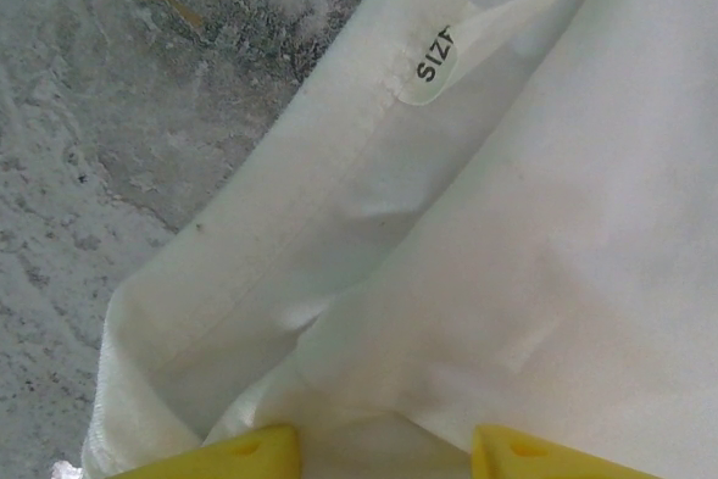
Suppose a sheet of paper hides the photo's right half. Would most of the white t-shirt near column 529, row 223 be hidden?
[A] yes
[B] no

[A] yes

Which side of the white t-shirt near column 529, row 223 do I nudge, right or left, so it ends up farther from the middle of the image?
[A] right
[B] left

[B] left

